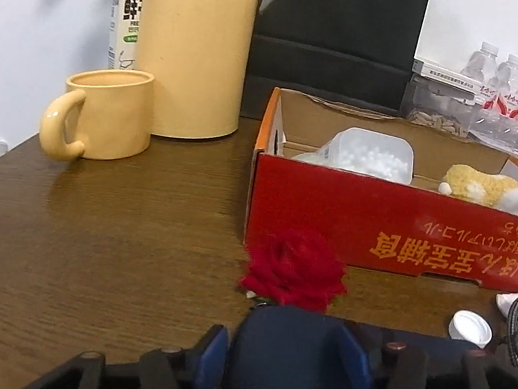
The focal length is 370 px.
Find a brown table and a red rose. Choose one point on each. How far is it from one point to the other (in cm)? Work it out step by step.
Brown table: pixel (90, 248), depth ≈ 22.2 cm
Red rose: pixel (293, 270), depth ≈ 20.0 cm
Gap across the image ≈ 13.4 cm
Depth gap = 22.2 - 20.0 = 2.2 cm
Total distance = √(gap across the image² + depth gap²) = √(13.4² + 2.2²) = 13.6 cm
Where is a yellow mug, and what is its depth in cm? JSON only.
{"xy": [105, 117], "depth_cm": 30.5}
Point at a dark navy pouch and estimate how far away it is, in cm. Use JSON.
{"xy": [293, 367], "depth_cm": 13.7}
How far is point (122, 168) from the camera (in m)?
0.322
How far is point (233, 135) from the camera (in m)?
0.446
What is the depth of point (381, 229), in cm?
23.8
